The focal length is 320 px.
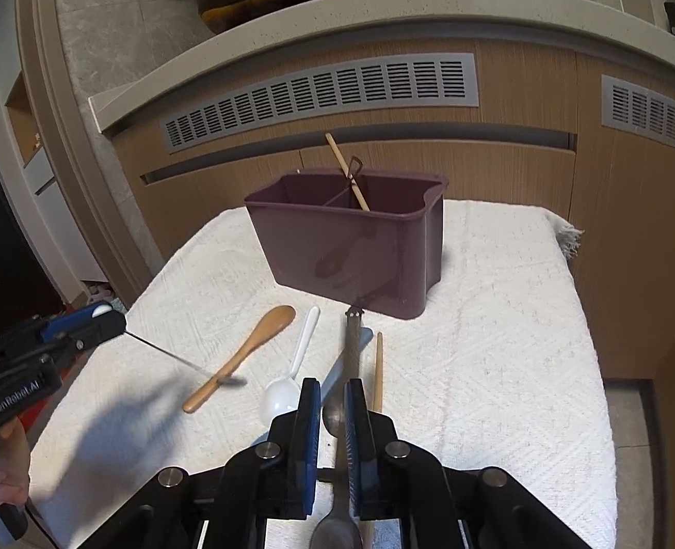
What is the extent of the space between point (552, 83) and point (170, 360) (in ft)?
1.931

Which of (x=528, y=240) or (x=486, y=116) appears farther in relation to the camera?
(x=486, y=116)

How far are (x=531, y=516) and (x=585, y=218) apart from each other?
0.518 metres

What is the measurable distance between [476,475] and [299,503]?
0.045 meters

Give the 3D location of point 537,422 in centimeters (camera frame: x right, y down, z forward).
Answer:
(14.1, 9.9, 17.2)

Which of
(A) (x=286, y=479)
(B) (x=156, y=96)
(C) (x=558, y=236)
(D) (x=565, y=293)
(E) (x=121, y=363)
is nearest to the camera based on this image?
(A) (x=286, y=479)

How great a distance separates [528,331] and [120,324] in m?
0.317

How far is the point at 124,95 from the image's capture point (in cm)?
48.4

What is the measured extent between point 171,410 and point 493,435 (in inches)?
10.34

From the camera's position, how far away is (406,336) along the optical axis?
26.3 cm

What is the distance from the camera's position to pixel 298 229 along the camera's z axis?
0.928 feet

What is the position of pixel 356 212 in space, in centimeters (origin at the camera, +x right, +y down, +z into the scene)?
(1.4, -4.7, 23.5)

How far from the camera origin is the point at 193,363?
0.921ft

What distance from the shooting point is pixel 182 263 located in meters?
0.446

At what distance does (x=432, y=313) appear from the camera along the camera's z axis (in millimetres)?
280

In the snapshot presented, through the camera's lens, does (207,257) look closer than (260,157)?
Yes

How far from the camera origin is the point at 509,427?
176 millimetres

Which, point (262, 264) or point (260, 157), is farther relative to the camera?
point (260, 157)

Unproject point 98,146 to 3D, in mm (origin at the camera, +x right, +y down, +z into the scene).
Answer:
(-575, -329, 566)

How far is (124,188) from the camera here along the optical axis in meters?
0.662

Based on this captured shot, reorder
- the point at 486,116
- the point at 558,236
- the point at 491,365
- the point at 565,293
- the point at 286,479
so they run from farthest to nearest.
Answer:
the point at 558,236 > the point at 486,116 > the point at 565,293 > the point at 491,365 > the point at 286,479

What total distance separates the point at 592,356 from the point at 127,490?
40.7cm

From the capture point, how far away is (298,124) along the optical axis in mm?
476
